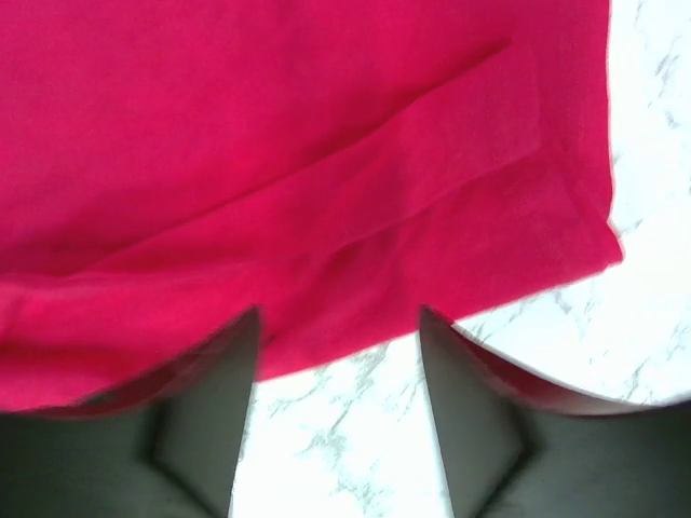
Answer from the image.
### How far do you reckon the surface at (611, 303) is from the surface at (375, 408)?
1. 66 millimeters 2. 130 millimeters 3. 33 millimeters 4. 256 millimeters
2

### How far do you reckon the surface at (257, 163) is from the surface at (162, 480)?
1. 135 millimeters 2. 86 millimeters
1

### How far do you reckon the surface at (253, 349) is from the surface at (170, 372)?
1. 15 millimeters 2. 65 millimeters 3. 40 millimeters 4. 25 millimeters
3

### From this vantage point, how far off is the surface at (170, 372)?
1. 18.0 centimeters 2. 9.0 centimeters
2

